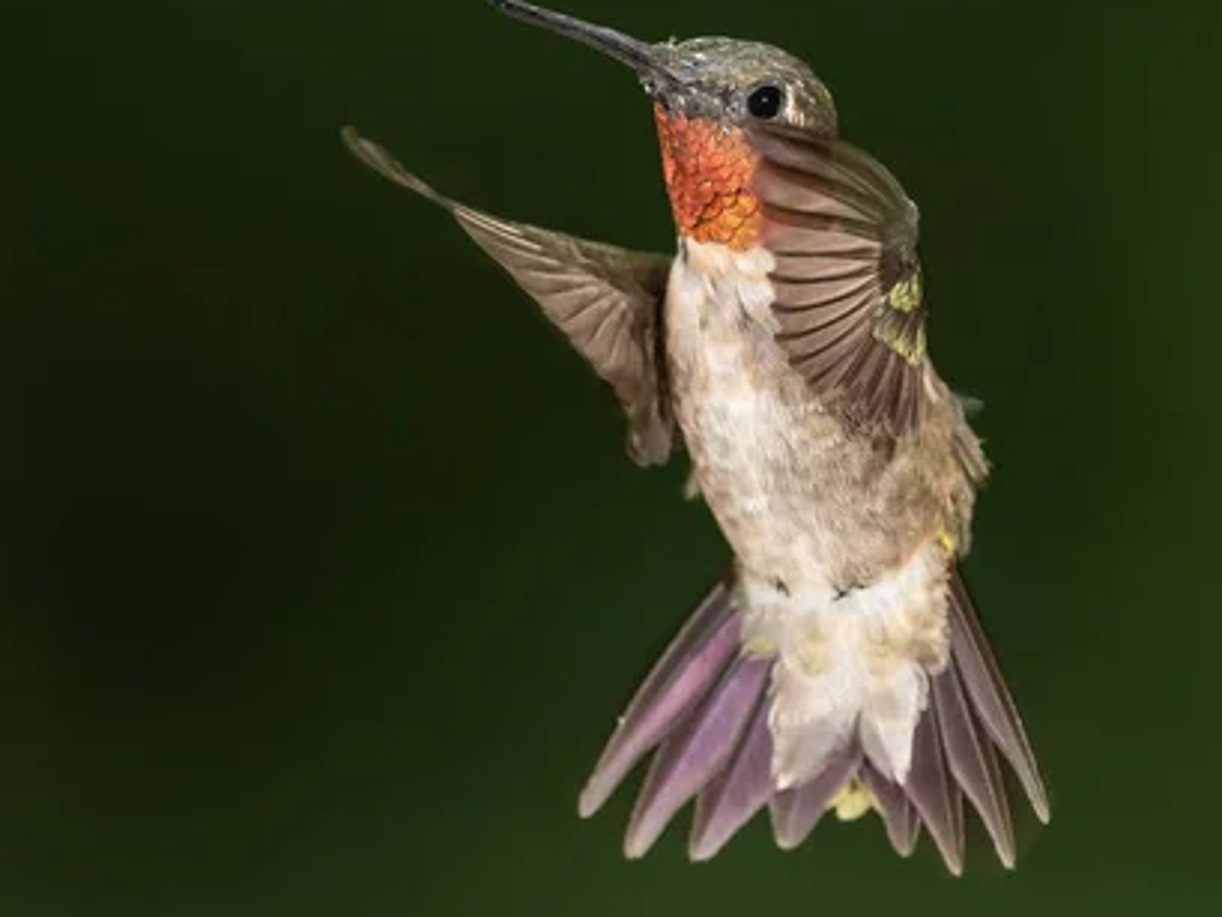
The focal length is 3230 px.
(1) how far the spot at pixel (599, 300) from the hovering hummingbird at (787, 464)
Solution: My estimate is 2.2 cm.
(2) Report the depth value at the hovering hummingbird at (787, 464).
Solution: The camera is 27.3 cm from the hovering hummingbird at (787, 464).
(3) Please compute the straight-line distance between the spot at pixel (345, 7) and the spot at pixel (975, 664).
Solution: approx 14.0 cm
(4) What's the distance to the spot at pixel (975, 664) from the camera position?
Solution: 31.2 cm or so.
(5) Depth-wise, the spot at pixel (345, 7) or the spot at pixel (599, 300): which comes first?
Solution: The spot at pixel (599, 300), it seems.
